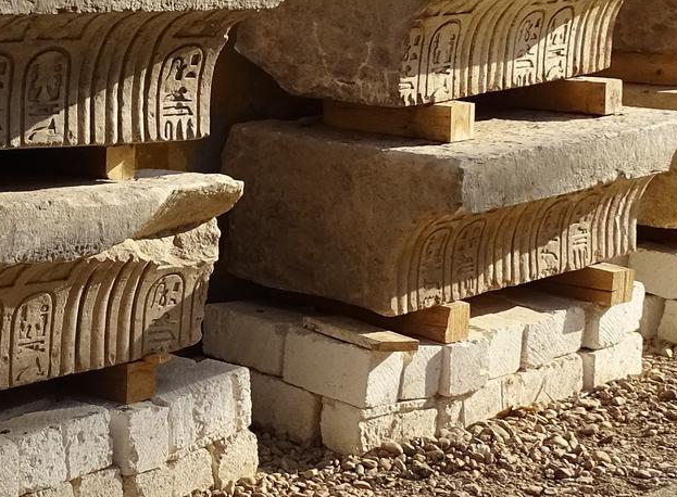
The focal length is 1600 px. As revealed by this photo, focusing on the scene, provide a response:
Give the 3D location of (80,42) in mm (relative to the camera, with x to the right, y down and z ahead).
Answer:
(-583, -466, 3591)

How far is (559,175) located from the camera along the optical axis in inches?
182

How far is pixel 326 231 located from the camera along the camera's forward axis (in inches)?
180

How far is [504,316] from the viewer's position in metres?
4.90

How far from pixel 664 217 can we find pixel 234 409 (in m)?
2.12

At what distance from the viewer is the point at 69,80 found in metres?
3.61

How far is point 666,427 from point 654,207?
103 cm

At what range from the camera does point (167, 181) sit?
3.79 metres

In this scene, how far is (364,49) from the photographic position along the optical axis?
448 centimetres

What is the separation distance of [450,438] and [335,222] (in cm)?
70

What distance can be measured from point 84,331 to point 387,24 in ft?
4.12

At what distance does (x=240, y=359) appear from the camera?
473cm

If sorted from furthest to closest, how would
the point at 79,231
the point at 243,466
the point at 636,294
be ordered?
the point at 636,294 → the point at 243,466 → the point at 79,231

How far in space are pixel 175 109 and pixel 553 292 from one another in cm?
181

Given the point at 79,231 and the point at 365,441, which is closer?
the point at 79,231

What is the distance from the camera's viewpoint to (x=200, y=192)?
12.6ft

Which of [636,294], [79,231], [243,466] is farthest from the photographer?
[636,294]

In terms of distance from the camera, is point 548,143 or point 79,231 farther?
point 548,143

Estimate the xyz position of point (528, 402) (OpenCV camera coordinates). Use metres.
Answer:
(0.58, 0.47, 4.92)

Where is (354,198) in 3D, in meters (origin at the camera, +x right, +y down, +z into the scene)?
(0.05, -0.14, 4.49)

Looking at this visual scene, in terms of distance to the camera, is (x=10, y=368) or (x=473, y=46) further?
(x=473, y=46)

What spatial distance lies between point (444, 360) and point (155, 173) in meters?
1.07

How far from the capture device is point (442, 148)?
445 cm
